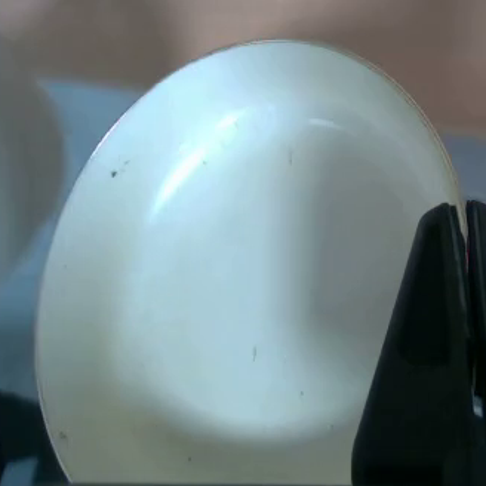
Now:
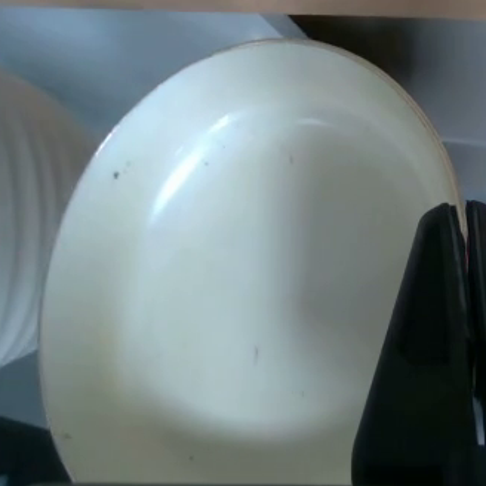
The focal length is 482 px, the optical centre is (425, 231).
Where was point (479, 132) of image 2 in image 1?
out of view
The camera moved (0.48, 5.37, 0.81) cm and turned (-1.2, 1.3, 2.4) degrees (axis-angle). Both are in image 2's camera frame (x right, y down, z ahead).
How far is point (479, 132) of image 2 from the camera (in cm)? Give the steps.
In image 1: out of view, so can't triangulate
Depth ≈ 60.7 cm
